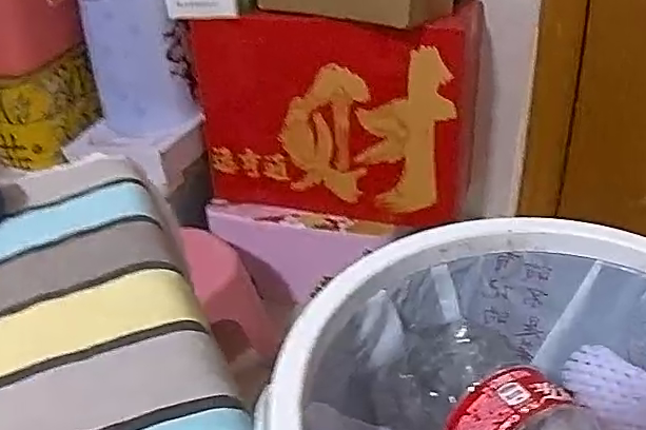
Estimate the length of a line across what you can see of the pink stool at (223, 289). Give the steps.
Real size ≈ 19.9 cm
Endpoints: (192, 229), (255, 352)
Apparent size = √((255 − 192)² + (352 − 229)²) = 138 px
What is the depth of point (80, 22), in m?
0.884
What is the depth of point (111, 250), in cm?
32.2
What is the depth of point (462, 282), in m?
0.330
